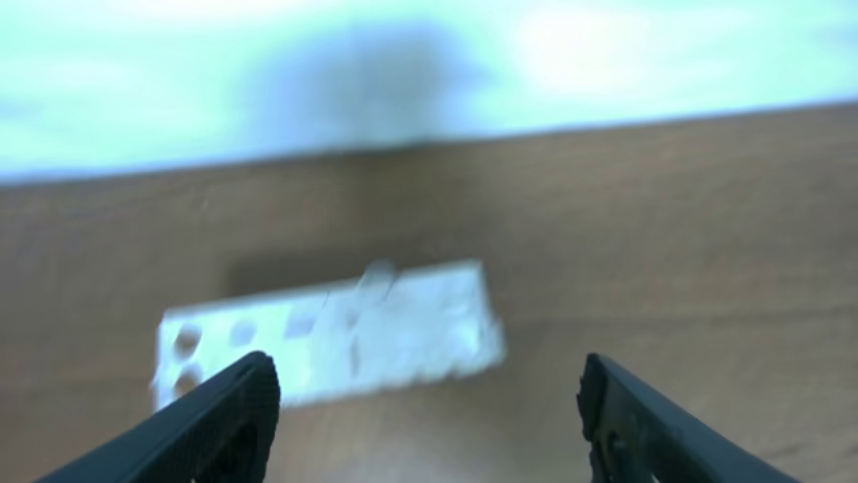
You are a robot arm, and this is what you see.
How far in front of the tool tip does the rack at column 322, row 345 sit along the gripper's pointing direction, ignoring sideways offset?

About 9.5 centimeters.

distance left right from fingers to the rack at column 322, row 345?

Left: 6.4 centimeters.

